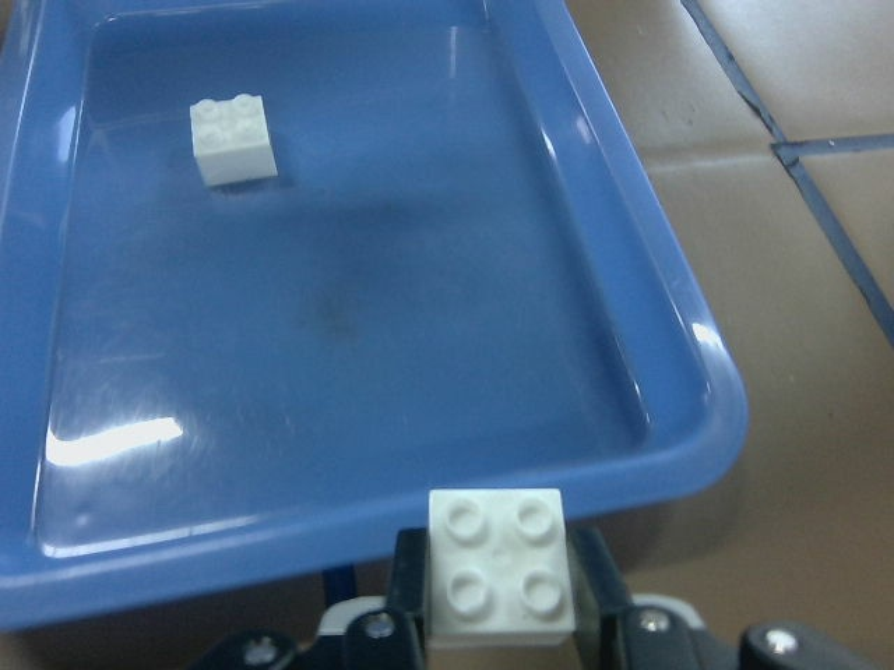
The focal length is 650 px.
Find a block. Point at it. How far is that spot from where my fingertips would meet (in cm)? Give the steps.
Where the fingertips would meet: pixel (499, 573), depth ~ 16.0 cm
Block: pixel (497, 554), depth ~ 14.2 cm
Ahead = object depth - fingertip depth = 14.2 - 16.0 = -1.8 cm
Right of the fingertips ~ -0.1 cm
Down from the fingertips ~ -1.1 cm
Distance = sqrt(ahead**2 + right**2 + down**2) = sqrt((-1.8)**2 + (-0.1)**2 + (-1.1)**2) = 2.1 cm
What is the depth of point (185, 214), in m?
0.285
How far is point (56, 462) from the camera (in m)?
0.224
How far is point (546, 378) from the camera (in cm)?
25.1
